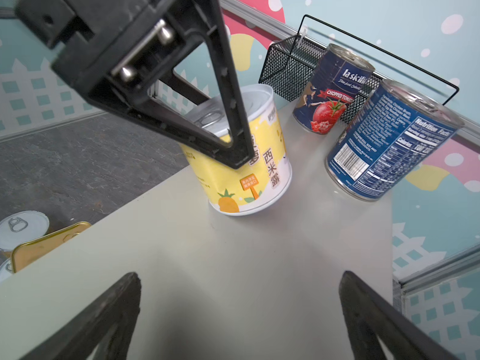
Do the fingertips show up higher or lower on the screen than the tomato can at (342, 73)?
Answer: In the picture, the fingertips appear lower than the tomato can at (342, 73).
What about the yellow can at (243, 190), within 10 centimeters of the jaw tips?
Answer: Yes.
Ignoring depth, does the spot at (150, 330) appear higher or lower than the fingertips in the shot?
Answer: The spot at (150, 330) is lower in the shot.
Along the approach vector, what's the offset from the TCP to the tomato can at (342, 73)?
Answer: 24.4 centimeters forward.
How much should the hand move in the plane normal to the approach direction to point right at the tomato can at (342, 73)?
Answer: Move the gripper 14.5 centimeters to the right and 7.4 centimeters up.
